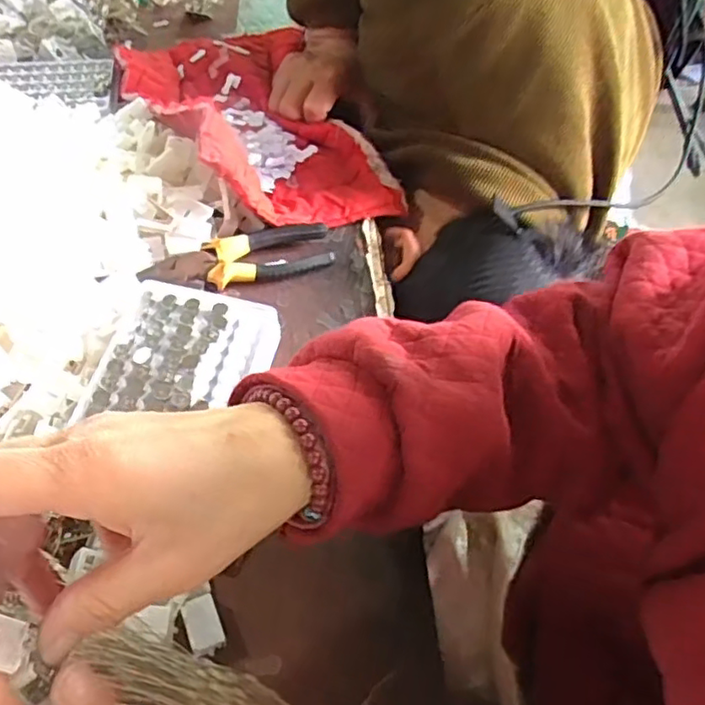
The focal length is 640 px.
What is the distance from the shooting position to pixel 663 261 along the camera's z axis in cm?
33.2

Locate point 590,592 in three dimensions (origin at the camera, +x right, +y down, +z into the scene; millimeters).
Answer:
(143, 148, 426)

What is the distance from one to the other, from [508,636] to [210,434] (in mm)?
312

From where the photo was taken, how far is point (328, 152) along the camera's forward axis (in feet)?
1.799

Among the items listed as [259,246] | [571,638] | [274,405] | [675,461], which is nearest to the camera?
[274,405]

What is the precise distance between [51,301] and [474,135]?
0.343 meters

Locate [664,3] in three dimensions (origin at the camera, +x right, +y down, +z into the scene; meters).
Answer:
(0.340, -0.390, 0.759)

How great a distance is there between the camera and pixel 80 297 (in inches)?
16.31

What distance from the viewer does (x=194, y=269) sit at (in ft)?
1.481

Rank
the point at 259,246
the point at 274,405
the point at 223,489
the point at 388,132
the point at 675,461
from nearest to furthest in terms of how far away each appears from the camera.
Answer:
the point at 223,489, the point at 274,405, the point at 675,461, the point at 259,246, the point at 388,132

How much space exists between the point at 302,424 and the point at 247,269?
24.6cm

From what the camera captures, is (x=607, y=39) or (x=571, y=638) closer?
(x=571, y=638)

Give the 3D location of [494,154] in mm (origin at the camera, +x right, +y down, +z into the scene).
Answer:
(107, -154, 512)

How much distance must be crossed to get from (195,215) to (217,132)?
0.198 feet

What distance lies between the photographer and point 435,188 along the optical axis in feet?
1.793

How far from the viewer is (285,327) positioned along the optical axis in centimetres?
44.5

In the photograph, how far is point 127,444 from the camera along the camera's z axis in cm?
20.4

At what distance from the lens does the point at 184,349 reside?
1.260ft

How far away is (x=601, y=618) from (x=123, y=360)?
0.337 metres

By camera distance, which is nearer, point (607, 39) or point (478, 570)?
point (478, 570)

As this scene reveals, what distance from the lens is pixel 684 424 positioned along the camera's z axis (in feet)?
0.938

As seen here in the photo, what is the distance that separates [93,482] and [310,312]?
0.274 metres

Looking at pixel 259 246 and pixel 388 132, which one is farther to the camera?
pixel 388 132
